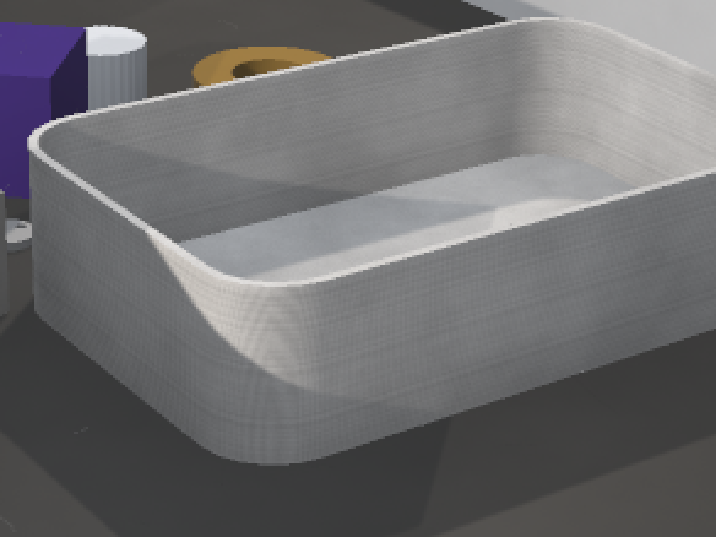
How much distance separates the camera from the spot at pixel (413, 94)? 889 millimetres
How much distance separates the camera from the spot at pixel (687, 207)? 773 millimetres
How much distance separates the camera from the spot at pixel (707, 241)? 785 millimetres
How much distance separates the camera from the spot at pixel (562, 187)? 906 millimetres
How much distance separates the camera from the spot at pixel (280, 258)? 840 millimetres
How much distance separates the camera from the spot at pixel (241, 69)? 978 millimetres
